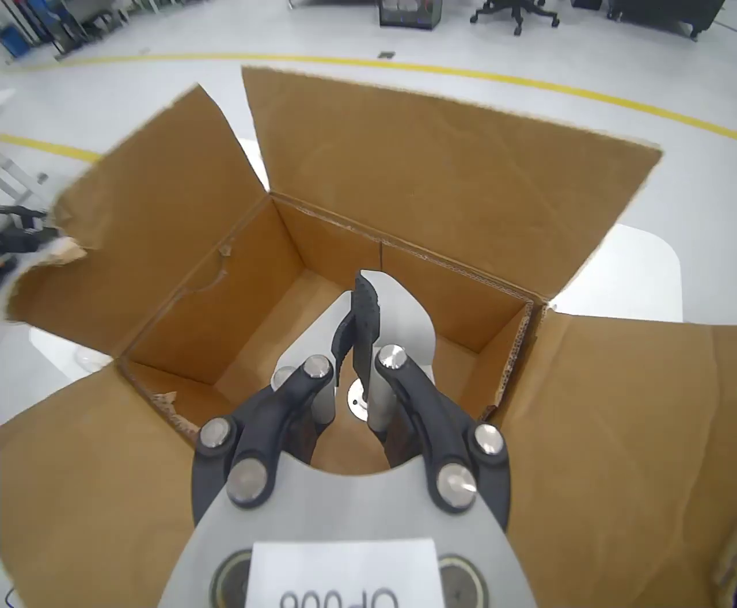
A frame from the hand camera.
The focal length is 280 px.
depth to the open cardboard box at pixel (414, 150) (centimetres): 19.6
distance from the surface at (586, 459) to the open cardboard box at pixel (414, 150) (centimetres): 21.8
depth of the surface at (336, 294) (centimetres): 42.1
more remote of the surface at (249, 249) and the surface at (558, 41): surface at (558, 41)
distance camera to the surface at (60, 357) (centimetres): 43.4
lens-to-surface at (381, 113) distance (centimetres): 19.1
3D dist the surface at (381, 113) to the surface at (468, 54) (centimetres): 247.7
